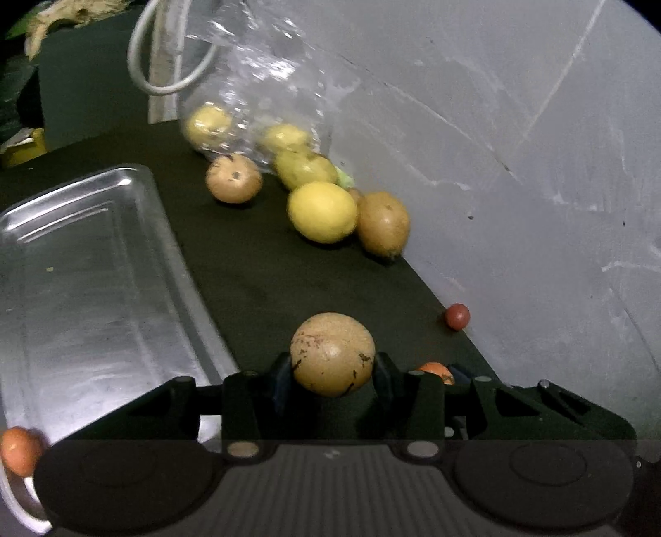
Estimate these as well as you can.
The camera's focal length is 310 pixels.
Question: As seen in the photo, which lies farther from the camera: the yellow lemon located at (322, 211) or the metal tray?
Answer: The yellow lemon is deeper.

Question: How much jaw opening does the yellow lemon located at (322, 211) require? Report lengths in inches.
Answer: About 2.3 in, judging by the image.

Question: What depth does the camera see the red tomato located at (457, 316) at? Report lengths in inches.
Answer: Maybe 10.4 in.

